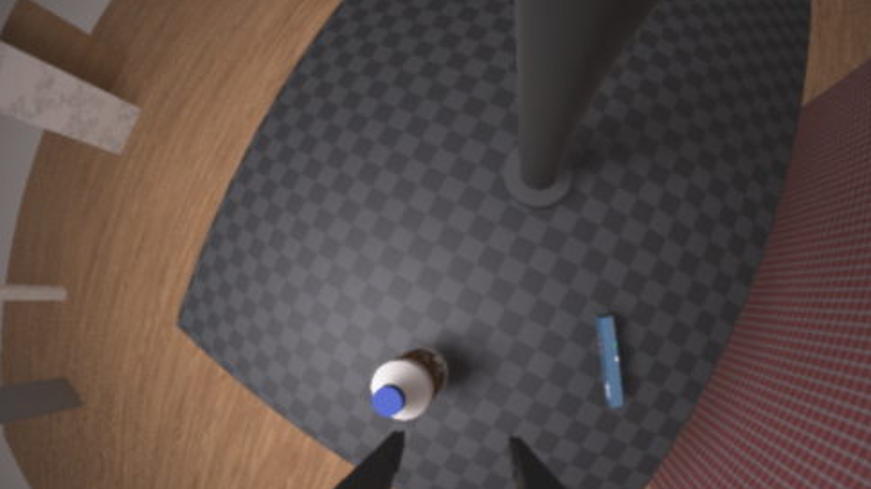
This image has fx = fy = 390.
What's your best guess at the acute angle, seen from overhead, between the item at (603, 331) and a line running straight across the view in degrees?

81

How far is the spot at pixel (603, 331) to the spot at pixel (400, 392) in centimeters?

24

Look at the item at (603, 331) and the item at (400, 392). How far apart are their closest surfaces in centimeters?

19

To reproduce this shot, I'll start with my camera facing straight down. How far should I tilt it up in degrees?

14

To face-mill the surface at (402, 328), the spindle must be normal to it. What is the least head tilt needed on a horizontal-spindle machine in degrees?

90

